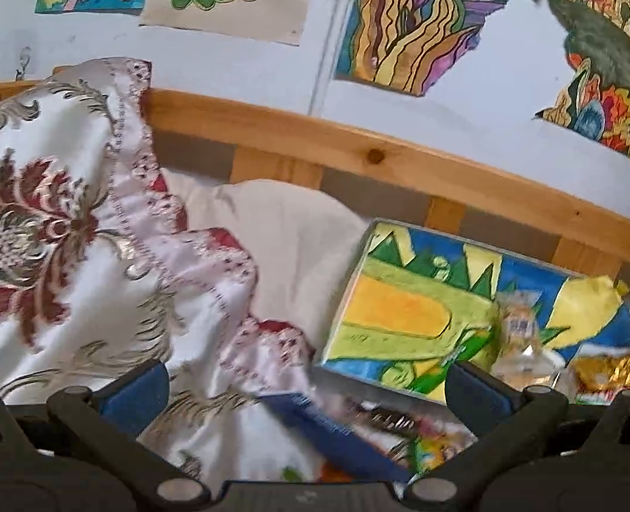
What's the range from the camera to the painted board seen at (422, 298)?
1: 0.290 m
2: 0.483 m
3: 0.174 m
2
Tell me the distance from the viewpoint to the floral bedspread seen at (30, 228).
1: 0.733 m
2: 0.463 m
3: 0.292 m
3
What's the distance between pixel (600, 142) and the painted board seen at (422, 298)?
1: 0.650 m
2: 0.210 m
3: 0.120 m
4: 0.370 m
4
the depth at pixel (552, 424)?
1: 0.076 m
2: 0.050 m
1
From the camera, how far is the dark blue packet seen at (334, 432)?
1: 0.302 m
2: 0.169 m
1
